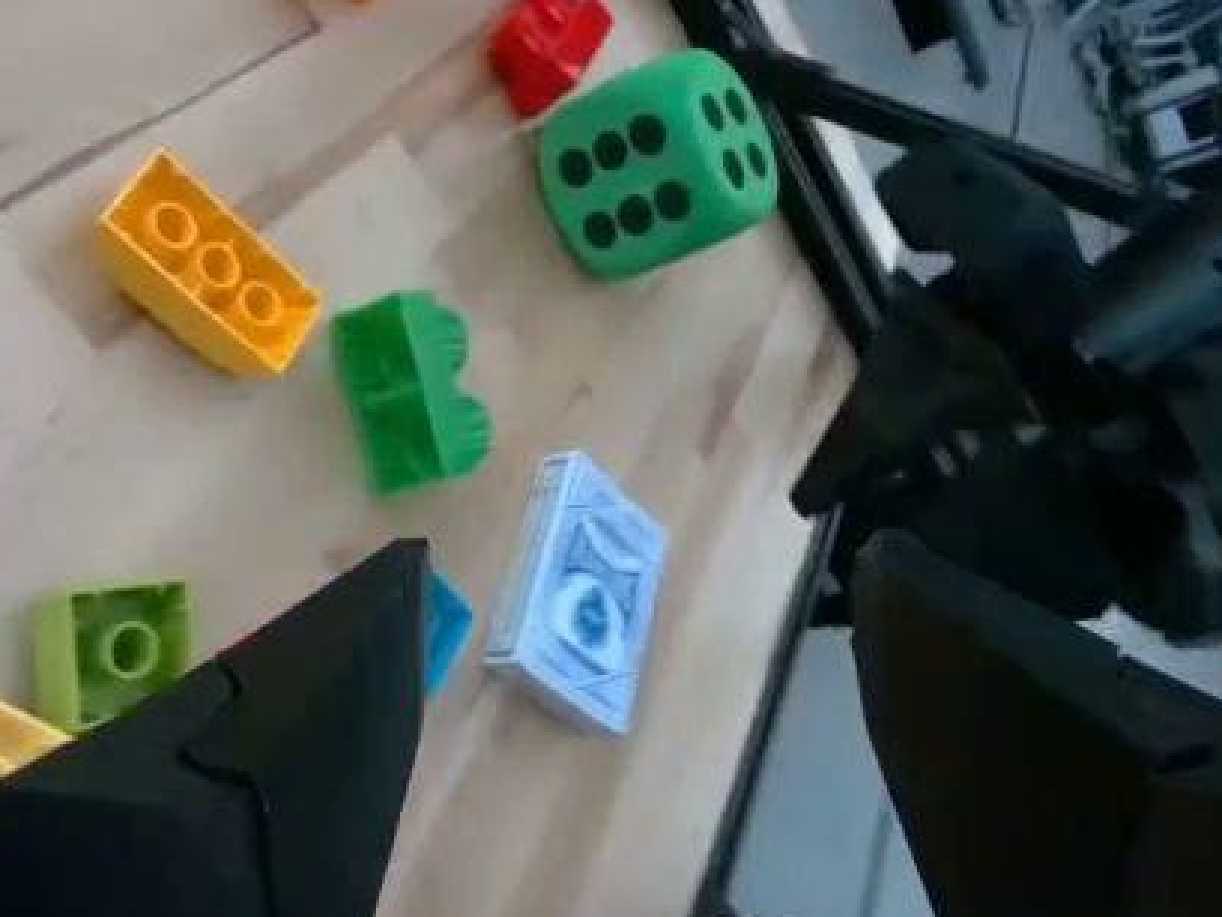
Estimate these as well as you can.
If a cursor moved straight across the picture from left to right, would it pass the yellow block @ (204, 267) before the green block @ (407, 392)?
Yes.
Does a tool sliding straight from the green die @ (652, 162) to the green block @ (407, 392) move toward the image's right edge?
No.
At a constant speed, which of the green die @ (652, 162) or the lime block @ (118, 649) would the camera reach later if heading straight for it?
The green die.
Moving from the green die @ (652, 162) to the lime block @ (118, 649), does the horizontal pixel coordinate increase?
No.
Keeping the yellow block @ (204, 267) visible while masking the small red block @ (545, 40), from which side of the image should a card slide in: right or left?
Right.
